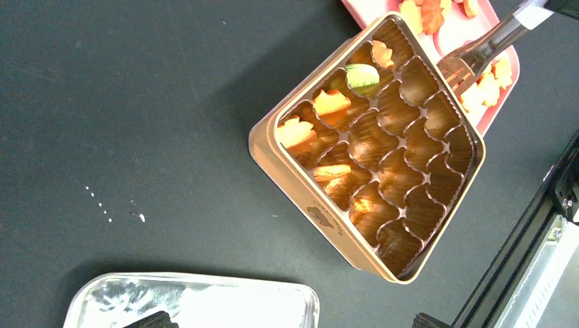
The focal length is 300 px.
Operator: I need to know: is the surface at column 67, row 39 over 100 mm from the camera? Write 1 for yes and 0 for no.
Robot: 1
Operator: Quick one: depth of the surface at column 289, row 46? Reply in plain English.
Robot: Somewhere near 279 mm.
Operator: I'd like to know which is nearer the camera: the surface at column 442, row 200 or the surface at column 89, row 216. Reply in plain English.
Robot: the surface at column 89, row 216
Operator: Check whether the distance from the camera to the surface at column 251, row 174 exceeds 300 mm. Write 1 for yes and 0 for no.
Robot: 0
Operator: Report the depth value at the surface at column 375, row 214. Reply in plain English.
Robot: Depth: 264 mm.
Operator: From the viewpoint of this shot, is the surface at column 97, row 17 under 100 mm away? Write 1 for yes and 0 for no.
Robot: 0
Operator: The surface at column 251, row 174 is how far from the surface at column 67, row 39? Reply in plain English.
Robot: About 162 mm apart.
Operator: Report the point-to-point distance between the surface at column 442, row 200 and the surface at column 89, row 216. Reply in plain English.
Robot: It comes to 296 mm.
